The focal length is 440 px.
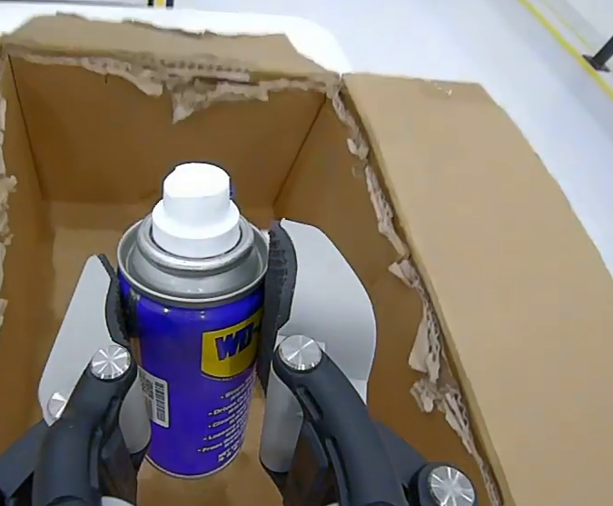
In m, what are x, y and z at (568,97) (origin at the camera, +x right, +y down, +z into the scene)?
(1.322, -0.790, 2.473)

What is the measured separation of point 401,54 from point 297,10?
0.539 m

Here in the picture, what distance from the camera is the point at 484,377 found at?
0.226 meters

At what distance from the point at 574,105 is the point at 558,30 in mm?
841

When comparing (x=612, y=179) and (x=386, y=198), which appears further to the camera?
(x=612, y=179)

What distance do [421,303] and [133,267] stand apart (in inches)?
6.72

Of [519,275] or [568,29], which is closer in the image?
[519,275]

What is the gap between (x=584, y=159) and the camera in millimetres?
2162

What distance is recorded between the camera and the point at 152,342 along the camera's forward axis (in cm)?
11.5

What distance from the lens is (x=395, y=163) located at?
0.290m

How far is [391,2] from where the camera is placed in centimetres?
245.5

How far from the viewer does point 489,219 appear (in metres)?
0.289

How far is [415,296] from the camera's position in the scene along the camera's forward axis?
0.815 feet

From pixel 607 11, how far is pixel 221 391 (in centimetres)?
347.1

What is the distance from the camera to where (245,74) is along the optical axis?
0.308 meters

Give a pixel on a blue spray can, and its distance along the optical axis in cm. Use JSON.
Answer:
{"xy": [190, 353], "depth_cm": 11.6}

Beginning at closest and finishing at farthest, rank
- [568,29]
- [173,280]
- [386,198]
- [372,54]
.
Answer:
[173,280], [386,198], [372,54], [568,29]

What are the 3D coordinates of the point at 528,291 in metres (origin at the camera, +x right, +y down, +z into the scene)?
(0.119, 0.024, 0.267)
